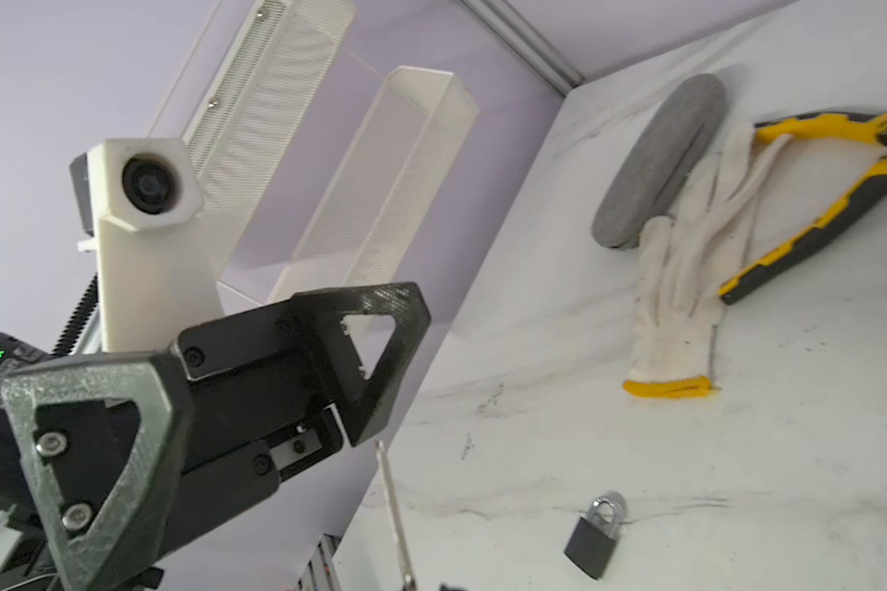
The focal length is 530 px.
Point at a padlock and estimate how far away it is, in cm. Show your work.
Position in the image: (593, 543)
Endpoints: (580, 568), (615, 493)
Span in pixels = sqrt((615 - 580)^2 + (568 - 493)^2) = 83 px
Actual span ≈ 5.5 cm
Distance = focal length * actual span / span in pixels = 530 * 5.5 / 83 = 35.1 cm
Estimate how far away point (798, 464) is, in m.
0.29
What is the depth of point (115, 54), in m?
0.59
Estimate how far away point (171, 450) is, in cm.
12.4
